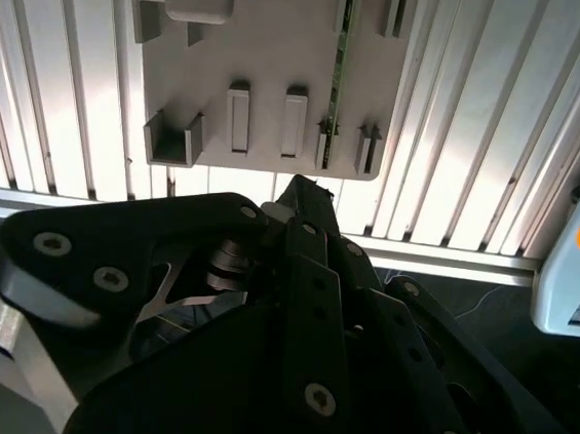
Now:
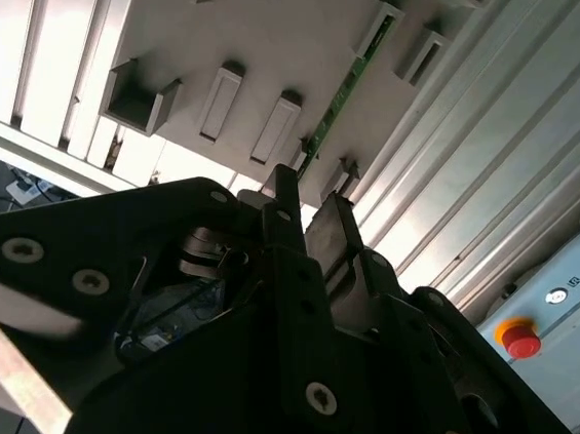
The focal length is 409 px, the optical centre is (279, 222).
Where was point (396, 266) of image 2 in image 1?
[453, 207]
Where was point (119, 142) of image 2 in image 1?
[173, 181]
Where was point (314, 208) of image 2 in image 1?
[354, 180]
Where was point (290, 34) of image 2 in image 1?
[275, 39]
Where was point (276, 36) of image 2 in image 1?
[264, 45]
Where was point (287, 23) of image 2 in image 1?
[269, 30]
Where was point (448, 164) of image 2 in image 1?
[464, 95]
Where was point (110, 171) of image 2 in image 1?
hidden
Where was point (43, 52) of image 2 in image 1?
[93, 132]
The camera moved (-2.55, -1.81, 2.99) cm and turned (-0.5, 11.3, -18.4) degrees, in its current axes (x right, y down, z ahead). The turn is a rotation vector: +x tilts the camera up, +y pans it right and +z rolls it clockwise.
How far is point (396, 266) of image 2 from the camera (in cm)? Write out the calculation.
In image 1: (453, 207)
Lens distortion: small
With the camera's turn undone = (453, 207) rotated by (0.5, -11.3, 18.4) degrees = (362, 244)
Disparity in x = 362 − 396 = -34 px
Pixels from centre = 362 − 279 = 83 px
Depth = (focal length × move right − pixels from centre × move ahead) / disparity = (409 × (-2.55) − 83 × 2.99) / (-34) = (-1042.95 − 248.17) / (-34) = -1291.12 / (-34) = 38.0 cm
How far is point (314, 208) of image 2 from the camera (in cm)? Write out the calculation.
In image 1: (354, 180)
Lens distortion: small
With the camera's turn undone = (354, 180) rotated by (0.5, -11.3, 18.4) degrees = (284, 190)
Disparity in x = 284 − 314 = -30 px
Pixels from centre = 284 − 279 = 5 px
Depth = (focal length × move right − pixels from centre × move ahead) / disparity = (409 × (-2.55) − 5 × 2.99) / (-30) = (-1042.95 − 14.95) / (-30) = -1057.9 / (-30) = 35.3 cm
